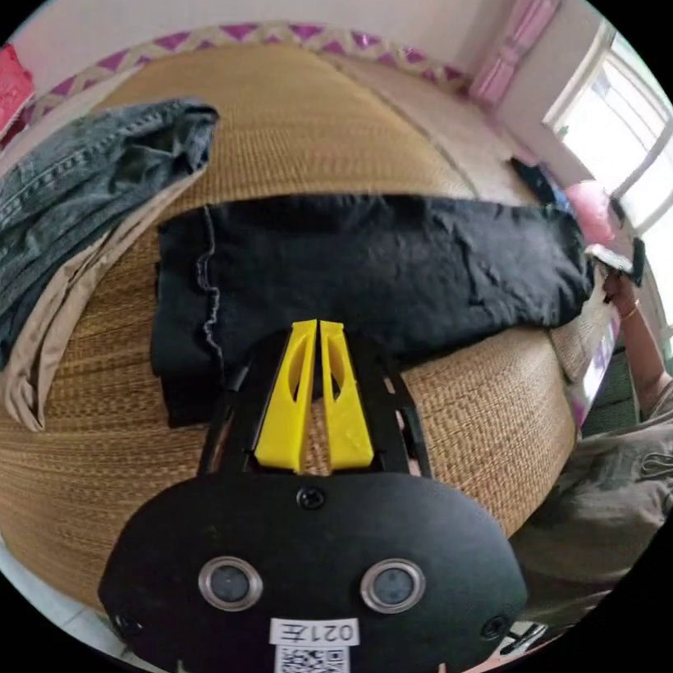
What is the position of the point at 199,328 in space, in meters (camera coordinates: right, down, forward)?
(-0.121, -0.005, 0.182)

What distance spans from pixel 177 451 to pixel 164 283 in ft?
0.525

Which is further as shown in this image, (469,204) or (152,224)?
(469,204)

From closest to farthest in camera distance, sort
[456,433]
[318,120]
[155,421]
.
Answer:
[155,421]
[456,433]
[318,120]

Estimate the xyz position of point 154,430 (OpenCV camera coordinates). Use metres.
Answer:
(-0.163, 0.090, 0.162)

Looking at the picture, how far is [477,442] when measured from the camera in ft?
0.757

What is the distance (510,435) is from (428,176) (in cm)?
44.3

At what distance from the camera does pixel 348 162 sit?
1.017 ft

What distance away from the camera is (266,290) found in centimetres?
21.5

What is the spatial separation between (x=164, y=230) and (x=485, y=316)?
1.355ft

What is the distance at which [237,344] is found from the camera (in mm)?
193

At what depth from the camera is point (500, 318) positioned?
0.289m

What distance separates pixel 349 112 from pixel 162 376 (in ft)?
2.083

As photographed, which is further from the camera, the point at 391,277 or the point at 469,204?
the point at 469,204

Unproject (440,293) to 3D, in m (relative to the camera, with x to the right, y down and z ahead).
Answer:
(0.130, -0.052, 0.270)

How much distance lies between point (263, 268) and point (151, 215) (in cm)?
17.9

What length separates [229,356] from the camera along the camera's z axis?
187mm

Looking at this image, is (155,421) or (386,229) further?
(386,229)

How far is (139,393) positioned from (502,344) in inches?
17.31

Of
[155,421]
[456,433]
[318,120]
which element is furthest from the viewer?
[318,120]

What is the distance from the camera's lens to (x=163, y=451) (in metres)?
0.158

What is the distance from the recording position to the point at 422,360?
24.4 cm

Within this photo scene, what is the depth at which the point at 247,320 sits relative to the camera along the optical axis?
0.662 feet
